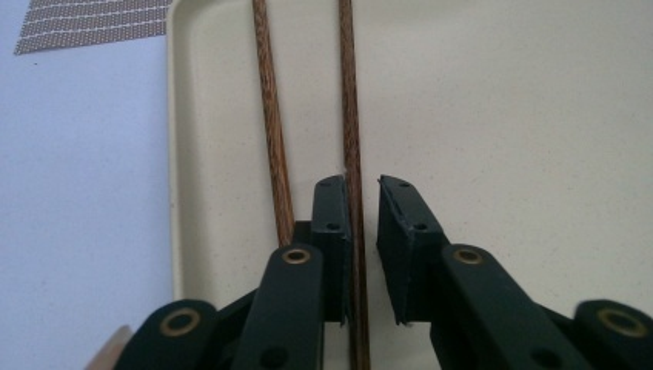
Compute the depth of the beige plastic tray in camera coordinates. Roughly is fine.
Measured from the camera, the beige plastic tray is 0.14 meters away.

